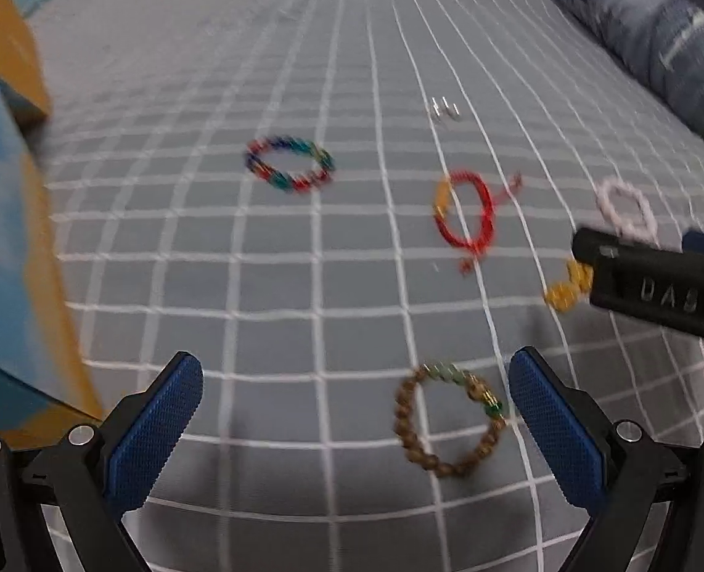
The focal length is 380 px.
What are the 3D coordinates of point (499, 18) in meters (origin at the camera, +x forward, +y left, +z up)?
(0.557, -0.287, 0.511)

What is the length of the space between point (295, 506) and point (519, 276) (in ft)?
0.614

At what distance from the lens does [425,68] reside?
0.393m

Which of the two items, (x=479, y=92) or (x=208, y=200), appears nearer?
(x=208, y=200)

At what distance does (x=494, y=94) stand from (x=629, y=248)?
33.6cm

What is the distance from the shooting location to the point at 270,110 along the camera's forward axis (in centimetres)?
31.6

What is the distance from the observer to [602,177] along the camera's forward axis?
29.2 cm

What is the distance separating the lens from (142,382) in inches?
7.08

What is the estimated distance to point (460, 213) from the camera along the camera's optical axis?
252mm

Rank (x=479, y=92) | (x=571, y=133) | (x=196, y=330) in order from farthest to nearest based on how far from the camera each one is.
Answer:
1. (x=479, y=92)
2. (x=571, y=133)
3. (x=196, y=330)

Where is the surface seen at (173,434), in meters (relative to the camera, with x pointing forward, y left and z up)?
(0.089, 0.048, -0.041)

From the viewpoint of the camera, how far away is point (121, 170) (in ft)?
0.853

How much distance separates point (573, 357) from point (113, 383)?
0.880 feet

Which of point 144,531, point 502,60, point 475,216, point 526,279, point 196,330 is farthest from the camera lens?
point 502,60

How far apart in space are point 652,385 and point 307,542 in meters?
0.228

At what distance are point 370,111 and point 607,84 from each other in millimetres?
446

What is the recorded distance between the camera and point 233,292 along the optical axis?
0.697ft

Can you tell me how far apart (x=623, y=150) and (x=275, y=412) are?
42.6cm

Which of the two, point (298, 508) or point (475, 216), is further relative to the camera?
point (475, 216)

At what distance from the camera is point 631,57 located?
1.561ft

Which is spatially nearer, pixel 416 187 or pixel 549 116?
pixel 416 187

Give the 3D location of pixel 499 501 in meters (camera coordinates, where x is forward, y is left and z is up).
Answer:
(0.153, -0.070, -0.106)

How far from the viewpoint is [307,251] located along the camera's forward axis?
22.8 cm
